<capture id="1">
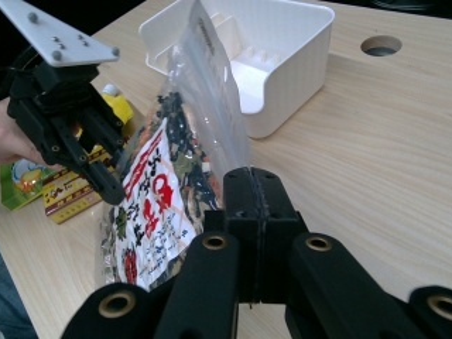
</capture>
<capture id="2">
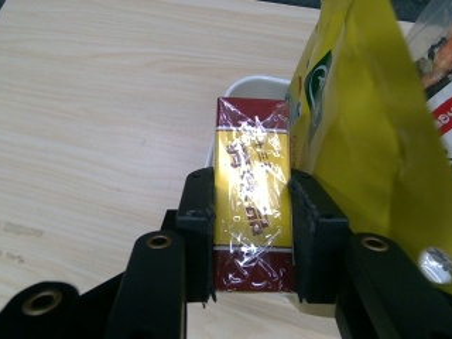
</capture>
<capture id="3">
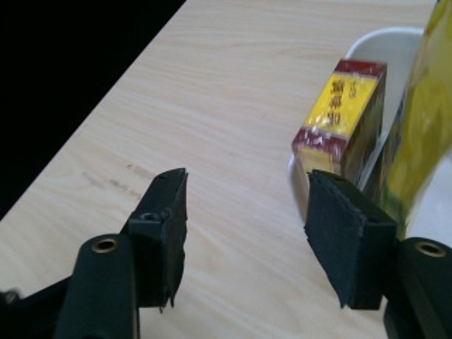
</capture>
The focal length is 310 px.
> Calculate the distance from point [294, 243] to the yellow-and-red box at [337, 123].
13.1 cm
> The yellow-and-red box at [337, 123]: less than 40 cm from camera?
Yes
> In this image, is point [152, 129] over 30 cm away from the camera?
Yes
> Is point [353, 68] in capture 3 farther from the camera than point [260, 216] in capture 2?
Yes
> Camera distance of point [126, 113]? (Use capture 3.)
38.5 cm
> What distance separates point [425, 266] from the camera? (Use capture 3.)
6.2 cm
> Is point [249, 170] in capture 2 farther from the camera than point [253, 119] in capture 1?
No
